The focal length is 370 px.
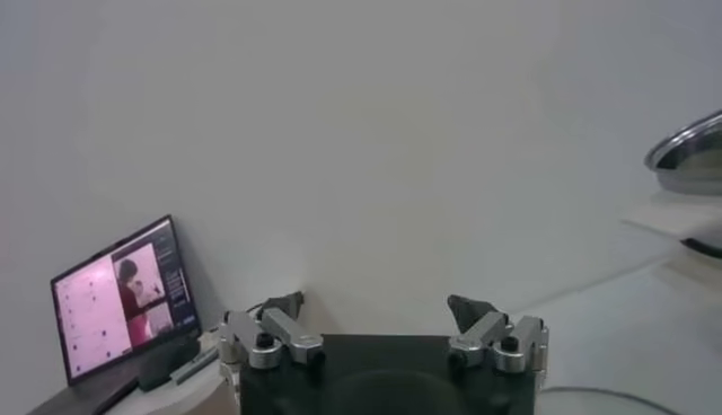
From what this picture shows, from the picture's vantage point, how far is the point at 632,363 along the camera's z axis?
0.39 m

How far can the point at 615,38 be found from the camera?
21.43 inches

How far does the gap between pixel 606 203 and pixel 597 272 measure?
108 mm

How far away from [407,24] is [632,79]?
34.7 centimetres

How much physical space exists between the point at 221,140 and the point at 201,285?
0.28m

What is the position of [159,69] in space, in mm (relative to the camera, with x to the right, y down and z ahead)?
(-374, -268, 686)

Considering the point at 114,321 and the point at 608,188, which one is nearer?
the point at 608,188

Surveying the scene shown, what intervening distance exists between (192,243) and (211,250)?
0.04m

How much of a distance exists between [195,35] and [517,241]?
2.180 feet

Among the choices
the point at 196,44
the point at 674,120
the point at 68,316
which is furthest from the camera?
the point at 68,316

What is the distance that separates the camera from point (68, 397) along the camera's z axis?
61.5cm

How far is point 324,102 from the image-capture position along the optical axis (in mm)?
635

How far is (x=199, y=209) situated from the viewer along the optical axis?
0.70 meters

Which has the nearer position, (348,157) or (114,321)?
(348,157)

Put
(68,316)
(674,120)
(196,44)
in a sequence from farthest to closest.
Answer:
(68,316), (196,44), (674,120)

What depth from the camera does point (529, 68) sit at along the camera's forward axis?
1.870 ft

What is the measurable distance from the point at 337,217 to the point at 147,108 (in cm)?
42.0

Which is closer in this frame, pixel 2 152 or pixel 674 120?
pixel 674 120

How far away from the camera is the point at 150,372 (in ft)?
1.53

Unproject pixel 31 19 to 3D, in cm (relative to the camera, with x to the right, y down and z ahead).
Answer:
(-64.4, -37.8, 72.2)

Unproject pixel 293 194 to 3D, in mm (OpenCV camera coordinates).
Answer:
(-120, -34, 663)

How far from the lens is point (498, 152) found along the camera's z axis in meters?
0.59

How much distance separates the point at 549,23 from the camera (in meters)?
0.56
